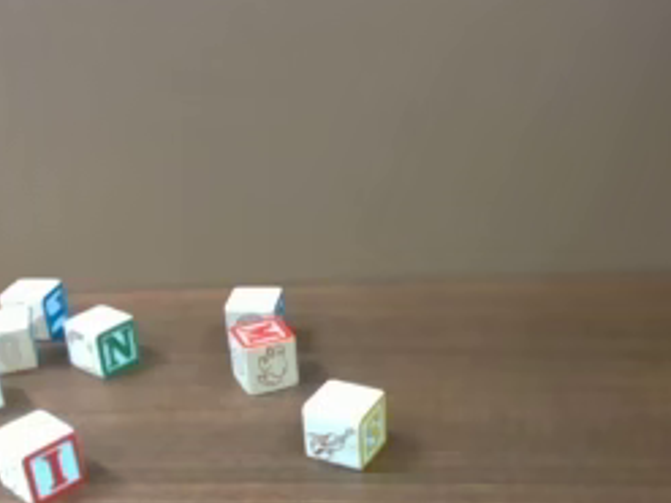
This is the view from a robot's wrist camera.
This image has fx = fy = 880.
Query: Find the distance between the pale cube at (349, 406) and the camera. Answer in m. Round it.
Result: About 0.42 m
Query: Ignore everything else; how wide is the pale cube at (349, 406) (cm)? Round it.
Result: About 4 cm
